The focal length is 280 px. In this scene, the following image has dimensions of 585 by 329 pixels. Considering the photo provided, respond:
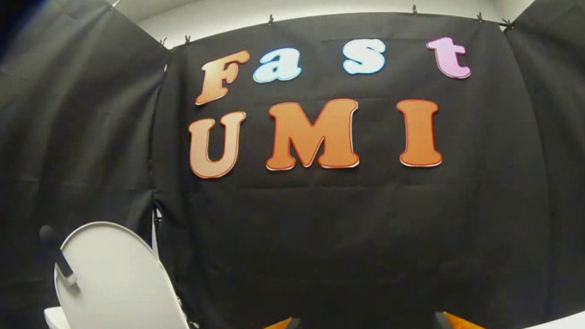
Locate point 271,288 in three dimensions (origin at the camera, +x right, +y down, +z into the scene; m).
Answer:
(-0.125, 0.622, 1.157)

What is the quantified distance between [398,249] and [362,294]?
0.272 m

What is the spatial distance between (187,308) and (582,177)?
2.040 m

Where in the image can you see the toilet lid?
(124,301)

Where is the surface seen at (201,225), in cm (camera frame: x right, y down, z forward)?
(-46.6, 32.0, 132.6)

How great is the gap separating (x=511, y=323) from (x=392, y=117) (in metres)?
1.176

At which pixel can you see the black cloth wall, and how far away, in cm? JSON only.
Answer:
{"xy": [362, 249], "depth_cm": 104.7}

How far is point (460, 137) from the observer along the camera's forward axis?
1.008 metres

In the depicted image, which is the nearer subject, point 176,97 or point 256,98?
point 256,98

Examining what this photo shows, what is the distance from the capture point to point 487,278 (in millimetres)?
846

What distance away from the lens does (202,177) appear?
1362mm

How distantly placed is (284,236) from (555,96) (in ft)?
4.591

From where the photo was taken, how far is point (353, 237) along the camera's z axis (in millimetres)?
1071

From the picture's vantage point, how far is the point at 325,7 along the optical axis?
1.484m

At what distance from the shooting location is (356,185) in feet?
3.615

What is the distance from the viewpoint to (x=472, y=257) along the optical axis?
0.895 metres

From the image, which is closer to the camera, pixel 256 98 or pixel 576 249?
pixel 576 249

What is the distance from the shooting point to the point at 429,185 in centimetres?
101.3
